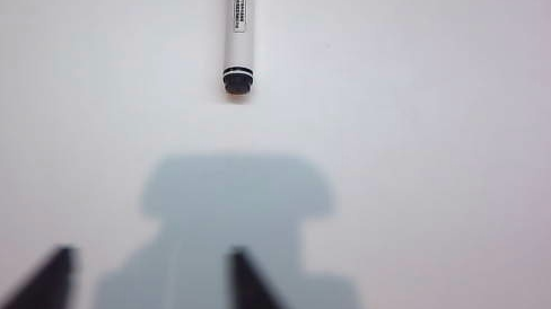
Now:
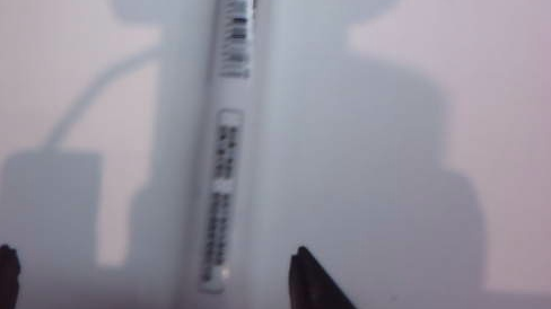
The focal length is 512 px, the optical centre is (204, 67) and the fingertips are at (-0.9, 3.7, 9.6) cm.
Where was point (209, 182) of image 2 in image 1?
out of view
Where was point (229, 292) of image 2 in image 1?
[246, 32]
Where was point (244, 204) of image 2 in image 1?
[251, 0]
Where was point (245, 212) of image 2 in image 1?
[252, 3]
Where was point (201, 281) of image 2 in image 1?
[235, 28]
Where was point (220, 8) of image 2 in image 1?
out of view
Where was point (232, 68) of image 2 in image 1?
out of view
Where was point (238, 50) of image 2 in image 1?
out of view
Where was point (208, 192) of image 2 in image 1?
out of view
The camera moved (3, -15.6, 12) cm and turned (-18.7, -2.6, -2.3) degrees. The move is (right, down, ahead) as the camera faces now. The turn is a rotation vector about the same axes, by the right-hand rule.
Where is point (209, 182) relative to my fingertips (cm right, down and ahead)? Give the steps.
Match in image 1: out of view, so can't triangulate
Estimated depth ~ 13.1 cm
Right of the camera = (x - centre x) * depth / focal length = (209 - 204) * 13.1 / 512 = 0.1 cm
Down from the camera = (y - centre y) * depth / focal length = (182 - 67) * 13.1 / 512 = 2.9 cm
From the fingertips = (right, down, depth) - fingertips = (0.1, 2.9, 13.1) - (-0.9, 3.7, 9.6) = (1.0, -0.8, 3.5) cm
Would the fingertips close on that exact spot? no
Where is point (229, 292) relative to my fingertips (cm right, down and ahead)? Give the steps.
Match in image 1: (246, 32)
Lens distortion: small
Without the rotation = (246, 32) rotated by (18.7, 2.6, 2.3) degrees = (279, -144)
Disparity in y = -144 - 292 = -436 px
Pixels from centre = -144 - 67 = -211 px
Depth = (focal length * move down - pixels from centre * move ahead) / disparity = (512 * (-15.6) - (-211) * 12) / (-436) = (-7987.2 - (-2532)) / (-436) = -5455.2 / (-436) = 12.5 cm
Right of the camera = (x - centre x) * depth / focal length = (229 - 204) * 12.5 / 512 = 0.6 cm
Down from the camera = (y - centre y) * depth / focal length = (292 - 67) * 12.5 / 512 = 5.5 cm
From the fingertips = (right, down, depth) - fingertips = (0.6, 5.5, 12.5) - (-0.9, 3.7, 9.6) = (1.5, 1.8, 2.9) cm
Would the fingertips close on that exact spot? no
